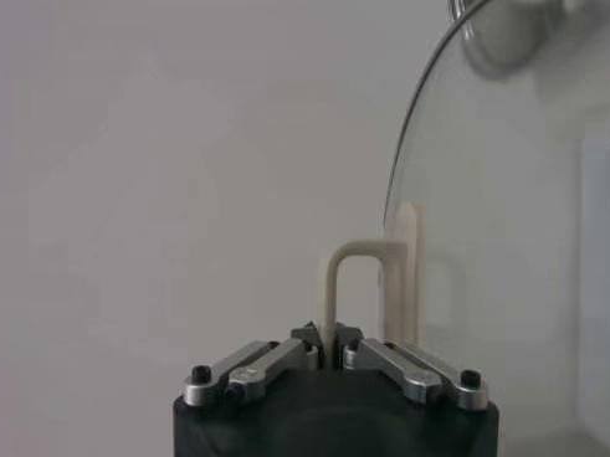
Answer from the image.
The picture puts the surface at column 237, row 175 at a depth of 560 mm.
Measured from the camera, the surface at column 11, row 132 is 570 mm away.
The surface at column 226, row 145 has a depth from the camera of 557 mm.
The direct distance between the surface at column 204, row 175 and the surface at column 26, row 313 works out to 342 mm.
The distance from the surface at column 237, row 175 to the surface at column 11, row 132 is 325 mm.
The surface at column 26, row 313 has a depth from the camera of 605 mm.
